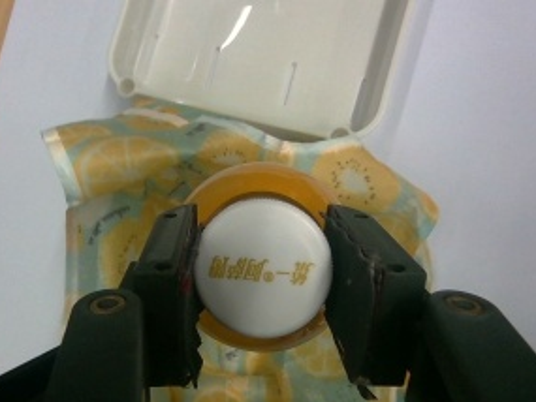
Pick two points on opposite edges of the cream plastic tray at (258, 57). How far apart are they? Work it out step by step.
Actual span ≈ 21.2 cm
Edge pixels: (110, 70), (392, 70)
Span in pixels = 392 − 110 = 282 px
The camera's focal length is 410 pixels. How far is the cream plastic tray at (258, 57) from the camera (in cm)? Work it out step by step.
Distance = focal length × actual span ÷ span in pixels = 410 × 21.2 ÷ 282 = 30.8 cm
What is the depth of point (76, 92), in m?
0.35
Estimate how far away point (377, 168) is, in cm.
23.1
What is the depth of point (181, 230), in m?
0.09
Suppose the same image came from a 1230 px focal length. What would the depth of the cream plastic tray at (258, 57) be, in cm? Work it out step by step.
Distance = focal length × actual span ÷ span in pixels = 1230 × 21.2 ÷ 282 = 92.5 cm
